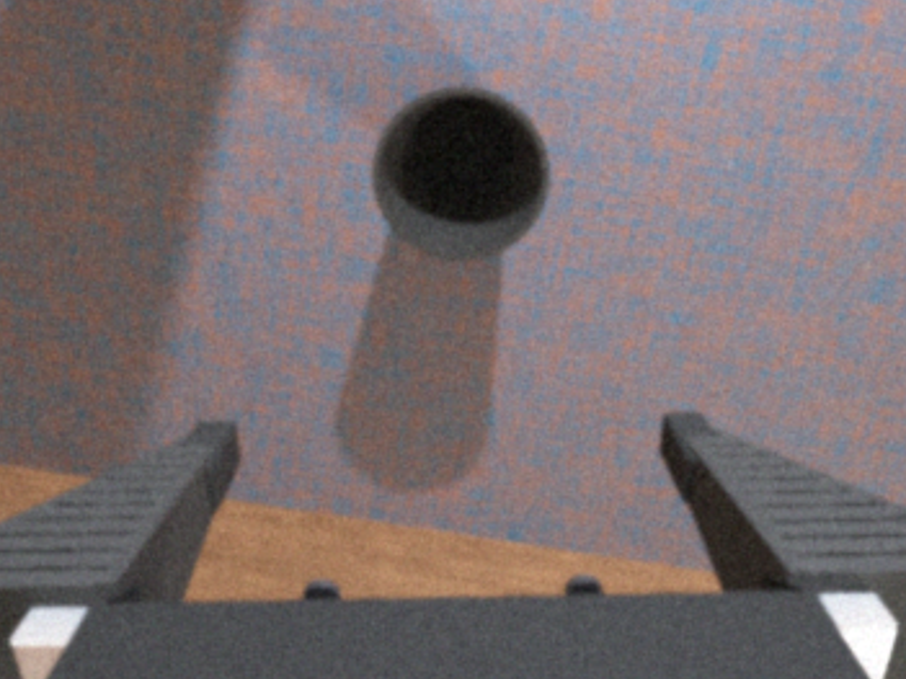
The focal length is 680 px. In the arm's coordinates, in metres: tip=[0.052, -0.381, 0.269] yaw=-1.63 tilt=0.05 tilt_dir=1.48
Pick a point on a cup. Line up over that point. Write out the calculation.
Cup: at (460, 174)
Where the gripper would land: (469, 174)
Gap right in the image ≈ -0.005 m
Gap up in the image ≈ 0.001 m
Image right, in the arm's axes = (cos(yaw), sin(yaw)) = (cos(-1.63), sin(-1.63)) = (-0.059, -0.998)
Image up, in the arm's axes = (-sin(yaw), cos(yaw)) = (0.998, -0.059)
Move = gap right × image right + gap up × image up = -0.005 × (-0.059, -0.998) + 0.001 × (0.998, -0.059) = (0.001, 0.005) m
Target = tip + move = (0.052, -0.381) + (0.001, 0.005) = (0.053, -0.376) m
Distance to move = √(0.001² + 0.005²) = 0.005 m
Lined up already (within 0.02 m)? 0.005 < 0.02, so yes
